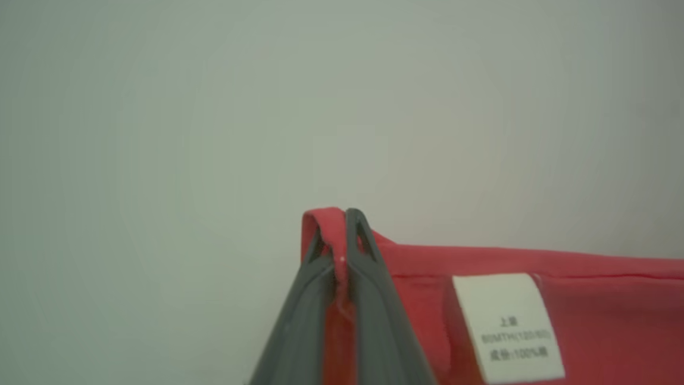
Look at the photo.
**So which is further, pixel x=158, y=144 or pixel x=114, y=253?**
pixel x=158, y=144

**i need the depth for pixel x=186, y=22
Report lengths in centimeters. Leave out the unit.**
29

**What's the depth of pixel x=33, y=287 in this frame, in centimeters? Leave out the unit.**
18

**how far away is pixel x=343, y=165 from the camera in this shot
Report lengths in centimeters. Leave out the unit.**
30

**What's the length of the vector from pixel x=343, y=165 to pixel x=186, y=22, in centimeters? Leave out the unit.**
21

